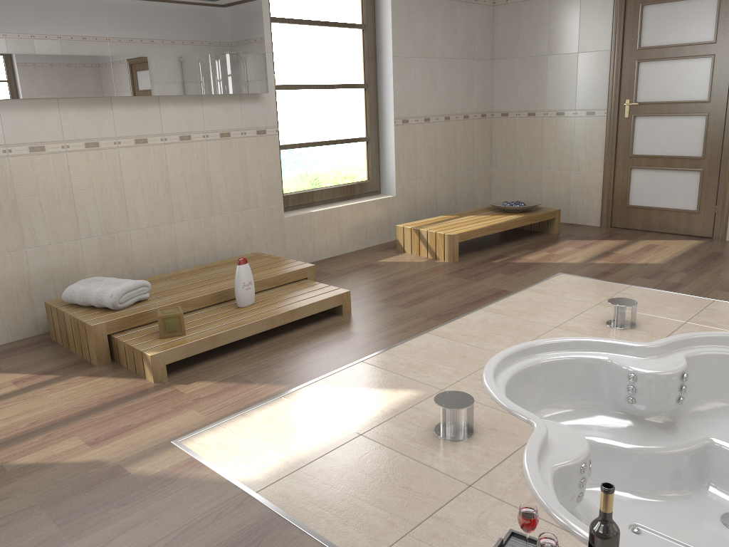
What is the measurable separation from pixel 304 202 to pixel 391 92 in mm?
1251

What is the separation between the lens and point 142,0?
366cm

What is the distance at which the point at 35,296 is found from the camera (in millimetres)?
3574

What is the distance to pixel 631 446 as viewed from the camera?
299cm

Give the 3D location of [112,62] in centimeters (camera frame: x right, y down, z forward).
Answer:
(-143, -120, 359)

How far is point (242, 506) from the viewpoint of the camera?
78.6 inches

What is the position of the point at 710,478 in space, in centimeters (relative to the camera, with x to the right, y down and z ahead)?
(166, 98, 303)

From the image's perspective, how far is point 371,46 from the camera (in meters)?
5.35

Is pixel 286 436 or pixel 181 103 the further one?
pixel 181 103

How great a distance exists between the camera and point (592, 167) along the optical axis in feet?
19.2

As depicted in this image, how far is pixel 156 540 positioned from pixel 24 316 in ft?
7.23

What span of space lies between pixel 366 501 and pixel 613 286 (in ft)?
8.92

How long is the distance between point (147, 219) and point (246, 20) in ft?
4.81

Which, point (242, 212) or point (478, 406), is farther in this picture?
point (242, 212)

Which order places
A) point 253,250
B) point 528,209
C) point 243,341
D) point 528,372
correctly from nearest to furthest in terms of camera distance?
1. point 528,372
2. point 243,341
3. point 253,250
4. point 528,209

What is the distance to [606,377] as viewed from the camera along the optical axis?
10.3 ft

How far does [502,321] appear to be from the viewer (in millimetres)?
3540

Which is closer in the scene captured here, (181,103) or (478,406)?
(478,406)

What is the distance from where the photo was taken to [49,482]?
7.10 feet

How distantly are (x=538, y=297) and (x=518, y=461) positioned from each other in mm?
1910

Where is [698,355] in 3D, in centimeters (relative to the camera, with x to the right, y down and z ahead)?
(167, 41, 315)

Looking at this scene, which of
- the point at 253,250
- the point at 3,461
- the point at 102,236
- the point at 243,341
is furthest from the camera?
the point at 253,250

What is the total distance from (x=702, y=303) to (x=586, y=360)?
1.07 m
